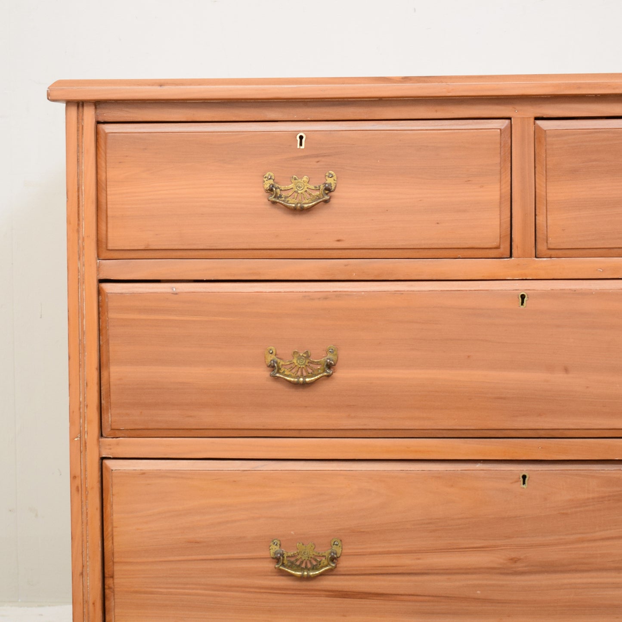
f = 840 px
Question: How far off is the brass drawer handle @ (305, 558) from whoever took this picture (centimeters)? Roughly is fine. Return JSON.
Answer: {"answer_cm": 101}

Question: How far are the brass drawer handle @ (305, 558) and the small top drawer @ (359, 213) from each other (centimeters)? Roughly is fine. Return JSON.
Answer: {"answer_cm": 42}

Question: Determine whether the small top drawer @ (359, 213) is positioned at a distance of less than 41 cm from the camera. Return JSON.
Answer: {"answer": false}

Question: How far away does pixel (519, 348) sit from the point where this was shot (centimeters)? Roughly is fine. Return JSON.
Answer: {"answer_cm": 100}

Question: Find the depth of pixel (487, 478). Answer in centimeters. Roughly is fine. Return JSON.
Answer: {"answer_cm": 101}

